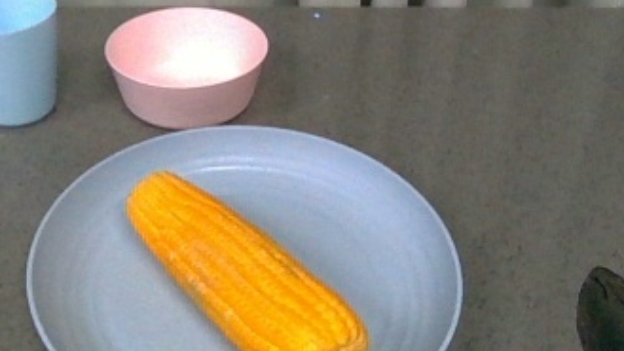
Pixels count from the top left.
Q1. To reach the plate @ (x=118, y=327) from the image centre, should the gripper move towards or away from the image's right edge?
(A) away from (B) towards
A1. A

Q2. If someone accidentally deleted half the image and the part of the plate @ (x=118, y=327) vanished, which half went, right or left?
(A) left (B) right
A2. A

